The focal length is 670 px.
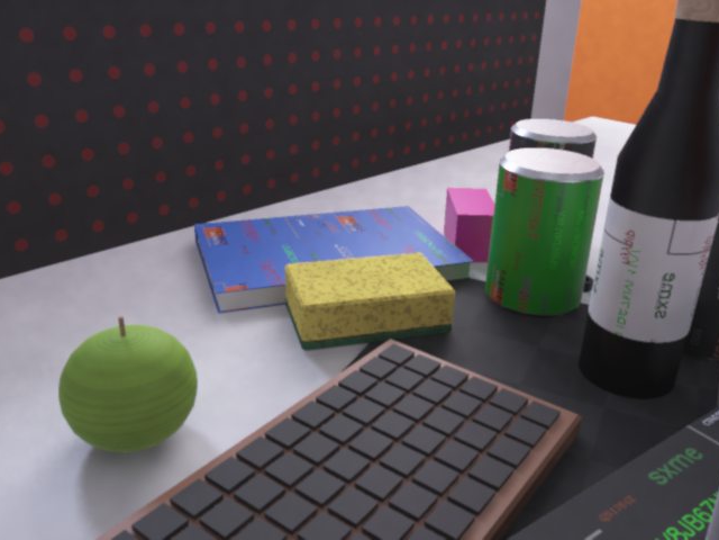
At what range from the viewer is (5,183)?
0.637m

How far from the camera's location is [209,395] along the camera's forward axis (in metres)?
0.398

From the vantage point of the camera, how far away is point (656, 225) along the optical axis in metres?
0.354

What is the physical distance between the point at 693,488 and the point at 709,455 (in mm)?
27

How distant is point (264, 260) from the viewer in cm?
53.3

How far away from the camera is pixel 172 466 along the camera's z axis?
34.3 cm

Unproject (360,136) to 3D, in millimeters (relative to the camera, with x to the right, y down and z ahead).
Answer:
(1, -189, 954)

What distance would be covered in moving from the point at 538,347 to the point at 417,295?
0.091 meters

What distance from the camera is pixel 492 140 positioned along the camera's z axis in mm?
1204

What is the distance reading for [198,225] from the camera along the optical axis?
23.51 inches

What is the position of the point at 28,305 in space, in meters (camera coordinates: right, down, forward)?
(-0.235, 0.025, 0.493)

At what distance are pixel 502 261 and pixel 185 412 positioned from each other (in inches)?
9.82

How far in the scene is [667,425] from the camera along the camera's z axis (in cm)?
37.4

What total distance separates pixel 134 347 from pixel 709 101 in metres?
0.315

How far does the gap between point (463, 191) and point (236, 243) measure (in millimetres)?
212

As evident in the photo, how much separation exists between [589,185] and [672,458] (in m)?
0.211

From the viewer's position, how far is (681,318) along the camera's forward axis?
377 millimetres

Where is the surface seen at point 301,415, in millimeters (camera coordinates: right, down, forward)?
(-30, 76, 351)
